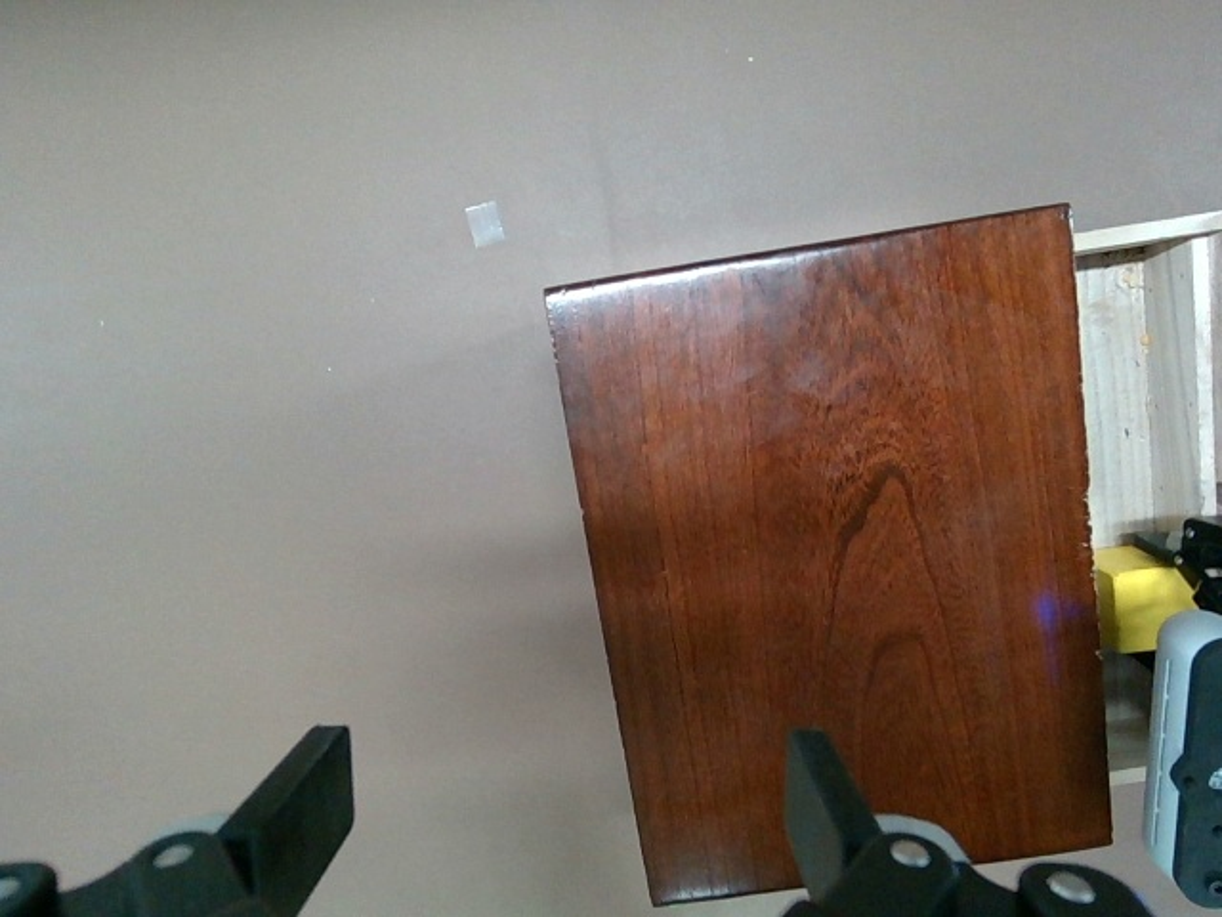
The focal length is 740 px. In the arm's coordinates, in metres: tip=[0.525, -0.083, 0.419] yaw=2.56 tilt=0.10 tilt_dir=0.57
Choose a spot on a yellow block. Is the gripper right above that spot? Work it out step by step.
Yellow block: at (1142, 591)
Where the gripper would land: (613, 514)
Error right in the picture ~ 0.298 m
Error up in the picture ~ -0.060 m
Picture right, in the arm's axes = (cos(yaw), sin(yaw)) = (cos(2.56), sin(2.56)) = (-0.836, 0.549)
Picture up, in the arm's axes = (-sin(yaw), cos(yaw)) = (-0.549, -0.836)
Move = error right * picture right + error up * picture up = 0.298 * (-0.836, 0.549) + (-0.060) * (-0.549, -0.836) = (-0.216, 0.214) m
New position = tip + move = (0.525, -0.083) + (-0.216, 0.214) = (0.309, 0.131) m
Length of the move = sqrt((-0.216)**2 + 0.214**2) = 0.304 m
Lined up (within 0.02 m)? 0.304 >= 0.02, so no
